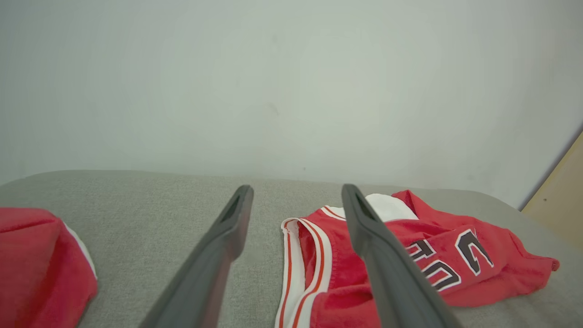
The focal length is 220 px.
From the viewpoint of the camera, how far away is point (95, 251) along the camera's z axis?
0.203 metres

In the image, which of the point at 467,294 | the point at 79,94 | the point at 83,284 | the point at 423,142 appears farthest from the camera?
the point at 423,142

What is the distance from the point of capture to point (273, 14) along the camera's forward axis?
0.497 meters

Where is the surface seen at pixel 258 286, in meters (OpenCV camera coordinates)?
(-0.030, 0.115, 0.203)

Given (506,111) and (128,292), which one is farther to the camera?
(506,111)

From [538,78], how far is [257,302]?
1162mm

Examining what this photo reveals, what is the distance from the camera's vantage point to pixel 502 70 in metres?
0.708

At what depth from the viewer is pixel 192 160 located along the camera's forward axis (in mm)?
613

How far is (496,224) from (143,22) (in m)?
0.806

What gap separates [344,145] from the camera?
2.318ft

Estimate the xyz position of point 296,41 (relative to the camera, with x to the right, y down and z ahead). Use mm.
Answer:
(13, -283, 534)

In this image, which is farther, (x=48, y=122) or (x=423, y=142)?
(x=423, y=142)

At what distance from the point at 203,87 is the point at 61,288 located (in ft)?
1.528

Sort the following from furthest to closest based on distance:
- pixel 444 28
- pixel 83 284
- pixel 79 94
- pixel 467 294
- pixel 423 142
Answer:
pixel 423 142 → pixel 444 28 → pixel 79 94 → pixel 467 294 → pixel 83 284

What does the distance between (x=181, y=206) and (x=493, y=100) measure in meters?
1.006

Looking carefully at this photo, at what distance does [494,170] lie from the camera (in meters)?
0.941

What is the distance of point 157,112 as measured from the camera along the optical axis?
535 millimetres

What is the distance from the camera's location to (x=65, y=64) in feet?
1.462

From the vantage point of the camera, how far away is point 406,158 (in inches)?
31.25

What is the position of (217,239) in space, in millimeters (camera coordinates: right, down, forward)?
(-24, 26, 73)

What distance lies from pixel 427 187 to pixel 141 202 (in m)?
0.952

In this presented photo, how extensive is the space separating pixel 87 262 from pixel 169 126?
0.435 metres
